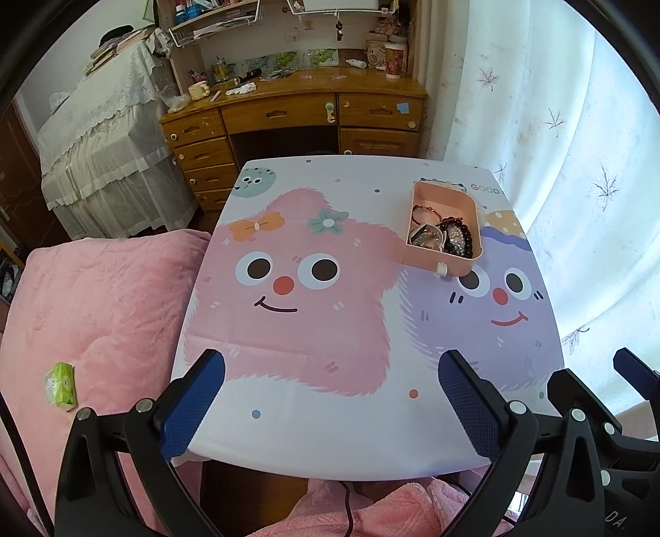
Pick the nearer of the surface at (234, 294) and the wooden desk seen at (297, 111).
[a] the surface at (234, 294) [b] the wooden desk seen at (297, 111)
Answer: a
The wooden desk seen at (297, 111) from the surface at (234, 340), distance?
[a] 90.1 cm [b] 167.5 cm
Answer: a
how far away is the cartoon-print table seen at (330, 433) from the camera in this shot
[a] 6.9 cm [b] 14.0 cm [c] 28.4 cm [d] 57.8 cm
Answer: c
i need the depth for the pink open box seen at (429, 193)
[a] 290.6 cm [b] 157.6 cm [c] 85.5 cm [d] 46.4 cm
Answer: d
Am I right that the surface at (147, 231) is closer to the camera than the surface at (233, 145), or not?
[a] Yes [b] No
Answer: b
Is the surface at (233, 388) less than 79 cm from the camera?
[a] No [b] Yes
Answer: b
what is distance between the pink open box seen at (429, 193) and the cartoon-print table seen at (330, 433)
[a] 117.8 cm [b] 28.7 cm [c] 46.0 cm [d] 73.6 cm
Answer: c
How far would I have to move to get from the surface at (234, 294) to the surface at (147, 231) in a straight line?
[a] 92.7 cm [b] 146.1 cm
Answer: b
